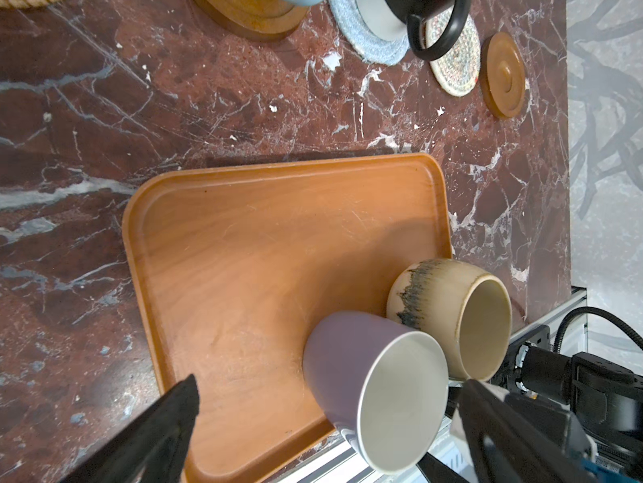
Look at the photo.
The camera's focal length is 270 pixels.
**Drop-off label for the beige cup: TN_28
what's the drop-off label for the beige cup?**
The beige cup's drop-off label is TN_28.

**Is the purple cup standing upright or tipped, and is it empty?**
It looks tipped toward the camera, and it's empty.

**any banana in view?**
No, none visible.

**How long would a straight line from the lavender cup at (344, 359) to the cream-yellow cup at (436, 293) be?**
It comes to 9 centimeters.

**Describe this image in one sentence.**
A wrist camera looks down at an orange-brown tray on a red marbled surface, with a purple cup and a beige cup at one corner and more cups and coasters along the top edge.

